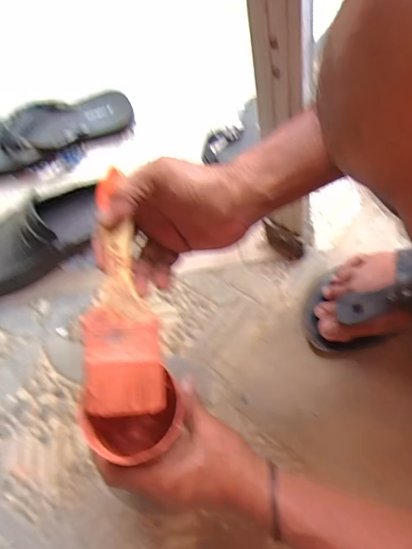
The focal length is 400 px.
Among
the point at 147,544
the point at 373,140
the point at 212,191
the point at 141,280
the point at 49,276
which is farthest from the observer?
the point at 49,276

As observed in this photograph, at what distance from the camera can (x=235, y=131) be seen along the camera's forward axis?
60.4 cm

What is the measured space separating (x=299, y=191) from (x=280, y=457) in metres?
0.302

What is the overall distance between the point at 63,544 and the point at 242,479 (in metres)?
0.240

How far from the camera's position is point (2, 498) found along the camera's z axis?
434 millimetres

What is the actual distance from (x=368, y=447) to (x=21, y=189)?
0.584 m

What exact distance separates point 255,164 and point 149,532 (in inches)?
15.58

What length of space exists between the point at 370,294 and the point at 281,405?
173 millimetres

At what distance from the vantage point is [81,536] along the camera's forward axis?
419mm

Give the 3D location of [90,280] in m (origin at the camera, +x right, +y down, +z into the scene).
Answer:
(-0.157, 0.009, 0.545)

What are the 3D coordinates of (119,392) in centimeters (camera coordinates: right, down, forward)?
(-7.1, 9.9, 32.6)

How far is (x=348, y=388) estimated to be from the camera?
48.3 centimetres

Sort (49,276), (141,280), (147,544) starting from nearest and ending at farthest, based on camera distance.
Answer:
(141,280) < (147,544) < (49,276)

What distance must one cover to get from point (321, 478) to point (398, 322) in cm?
20.4

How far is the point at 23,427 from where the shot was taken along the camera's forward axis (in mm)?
468

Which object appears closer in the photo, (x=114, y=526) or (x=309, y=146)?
(x=309, y=146)

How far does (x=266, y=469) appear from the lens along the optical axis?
0.329 metres

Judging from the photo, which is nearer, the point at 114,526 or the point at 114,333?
the point at 114,333

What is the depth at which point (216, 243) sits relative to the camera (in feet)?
1.157

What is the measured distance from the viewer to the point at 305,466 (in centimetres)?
44.5

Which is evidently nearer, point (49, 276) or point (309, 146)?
point (309, 146)

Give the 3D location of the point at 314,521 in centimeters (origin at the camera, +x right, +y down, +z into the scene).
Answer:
(8.1, 18.6, 28.6)

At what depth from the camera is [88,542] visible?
0.418 meters
